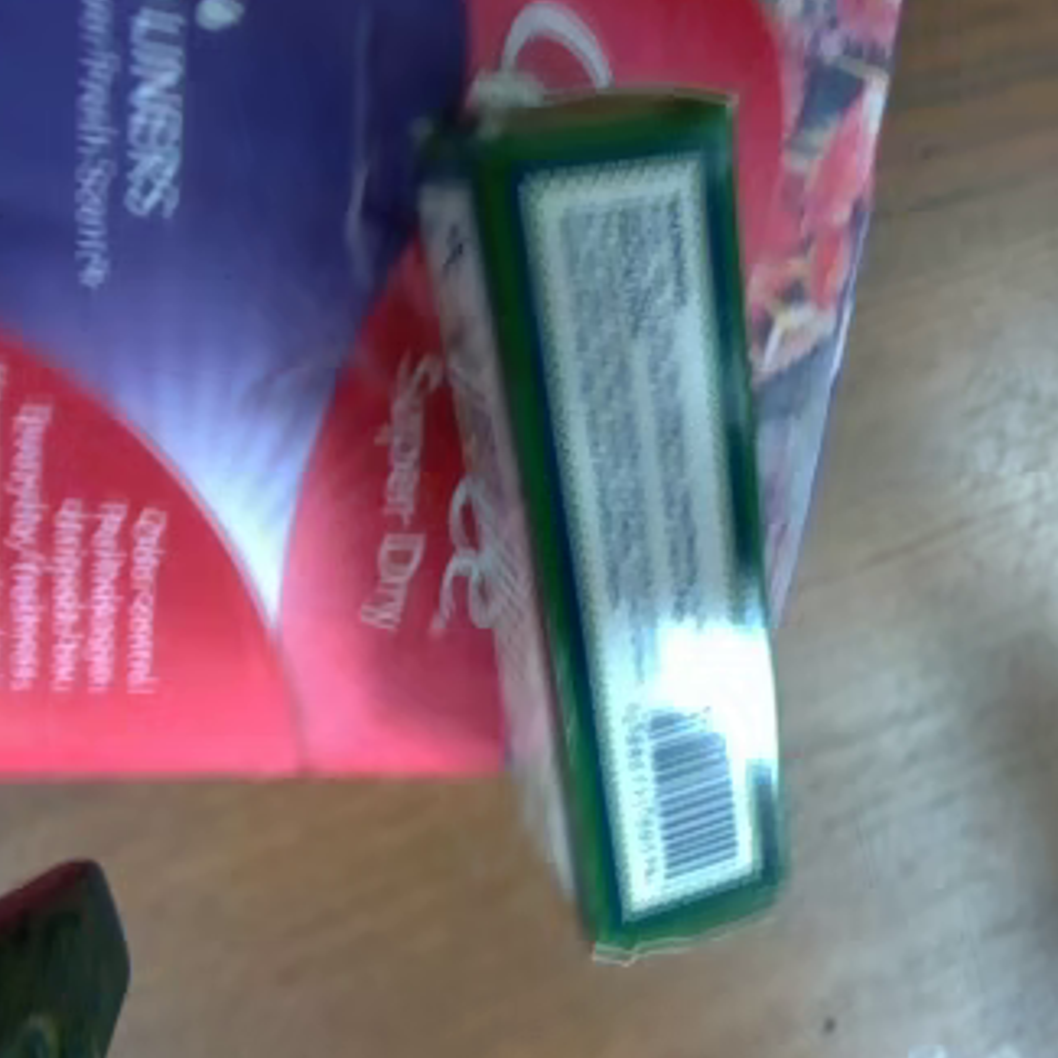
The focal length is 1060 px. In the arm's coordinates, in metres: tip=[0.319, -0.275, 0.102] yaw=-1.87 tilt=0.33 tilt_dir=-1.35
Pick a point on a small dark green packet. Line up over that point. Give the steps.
Small dark green packet: at (577, 190)
Spot straight below the gripper: (582, 789)
Offset right in the image ≈ 0.000 m
Offset up in the image ≈ 0.063 m
Image right, in the arm's axes = (cos(yaw), sin(yaw)) = (cos(-1.87), sin(-1.87)) = (-0.295, -0.956)
Image up, in the arm's axes = (-sin(yaw), cos(yaw)) = (0.956, -0.295)
Move = offset right · image right + offset up · image up = 0.000 · (-0.295, -0.956) + 0.063 · (0.956, -0.295) = (0.060, -0.019) m
Target = tip + move = (0.319, -0.275) + (0.060, -0.019) = (0.379, -0.294) m
Length of the move = √(0.060² + (-0.019)²) = 0.063 m
Lined up before the move (within 0.02 m)? 0.063 ≥ 0.02, so no
